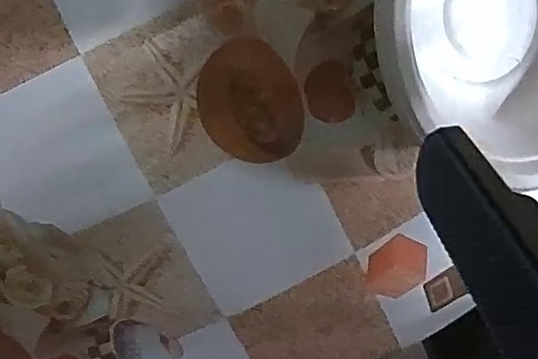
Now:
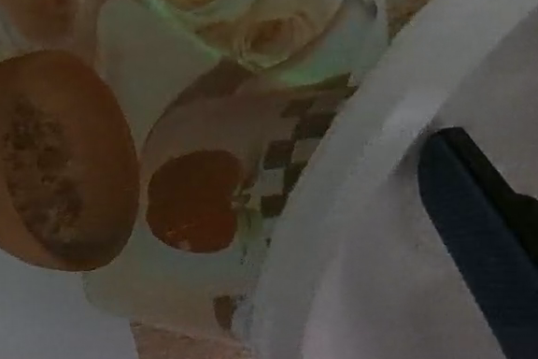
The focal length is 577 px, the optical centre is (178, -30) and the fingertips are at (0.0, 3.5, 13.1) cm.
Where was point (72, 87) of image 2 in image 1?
[252, 51]
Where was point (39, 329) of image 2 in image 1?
[270, 214]
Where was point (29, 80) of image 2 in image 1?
[230, 55]
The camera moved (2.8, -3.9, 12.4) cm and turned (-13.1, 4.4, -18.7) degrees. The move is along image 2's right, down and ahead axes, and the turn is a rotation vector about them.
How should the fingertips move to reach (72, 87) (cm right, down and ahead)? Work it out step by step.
Same point in image 1: (252, 51)
Lens distortion: small
Corrected for the turn = (252, 51) rotated by (13.1, -4.4, 18.7) degrees = (199, -67)
Shift in y = -67 - 87 = -154 px
Pixels from centre = -67 - (-30) = -37 px
Depth = (focal length * move down - pixels from centre * move ahead) / shift = (577 * (-3.9) - (-37) * 12.4) / (-154) = (-2250.3 - (-458.8)) / (-154) = -1791.5 / (-154) = 11.6 cm
Right of the camera = (x - centre x) * depth / focal length = (72 - 178) * 11.6 / 577 = -2.1 cm
Down from the camera = (y - centre y) * depth / focal length = (87 - (-30)) * 11.6 / 577 = 2.4 cm
Offset = (right, down, depth) - fingertips = (-2.1, 2.4, 11.6) - (0.0, 3.5, 13.1) = (-2.1, -1.1, -1.5) cm
Between the fingers? maybe
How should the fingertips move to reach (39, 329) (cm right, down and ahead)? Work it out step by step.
Same point in image 1: (270, 214)
Lens distortion: too large to triangulate
Depth by eye ~ 12.1 cm
Right of the camera ~ -3.5 cm
Down from the camera ~ 9.0 cm
Offset = (right, down, depth) - fingertips = (-3.5, 9.0, 12.1) - (0.0, 3.5, 13.1) = (-3.5, 5.5, -1.0) cm
Between the fingers? no
